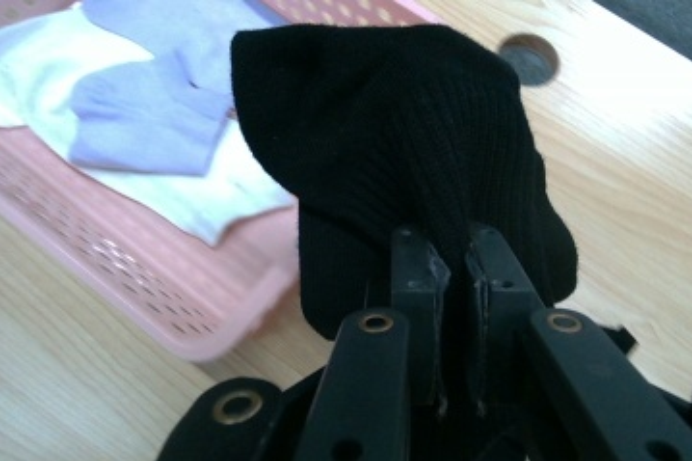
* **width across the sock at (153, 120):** 0.102 m
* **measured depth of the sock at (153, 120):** 0.281 m
